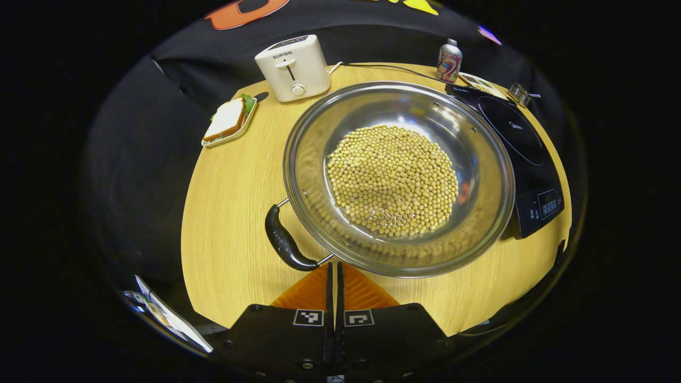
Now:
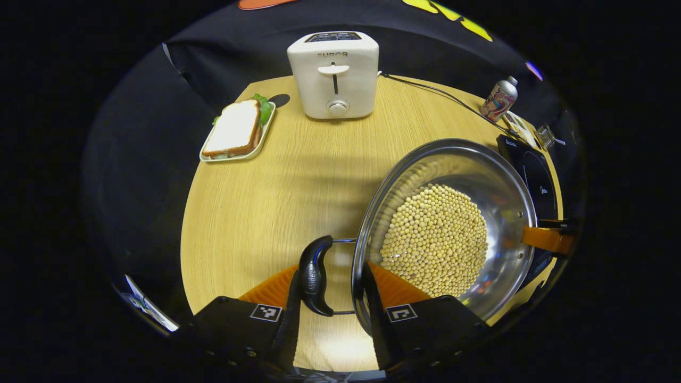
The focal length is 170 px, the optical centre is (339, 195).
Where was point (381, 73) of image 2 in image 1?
[341, 63]
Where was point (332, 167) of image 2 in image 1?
hidden
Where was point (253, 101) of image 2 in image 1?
[239, 98]
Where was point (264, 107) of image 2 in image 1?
[248, 102]
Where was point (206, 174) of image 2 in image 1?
[207, 156]
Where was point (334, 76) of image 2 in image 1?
[288, 68]
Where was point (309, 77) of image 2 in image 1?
[273, 72]
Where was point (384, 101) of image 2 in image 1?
[341, 82]
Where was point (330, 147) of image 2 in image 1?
[295, 118]
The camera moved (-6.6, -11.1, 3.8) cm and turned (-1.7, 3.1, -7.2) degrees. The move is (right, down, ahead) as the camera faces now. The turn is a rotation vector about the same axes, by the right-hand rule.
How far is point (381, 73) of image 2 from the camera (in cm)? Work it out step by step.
In image 1: (341, 63)
Lens distortion: too large to triangulate
Depth by eye ≈ 33.2 cm
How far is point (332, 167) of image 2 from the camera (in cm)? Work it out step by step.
In image 1: hidden, so can't triangulate
Depth by eye ≈ 24.1 cm
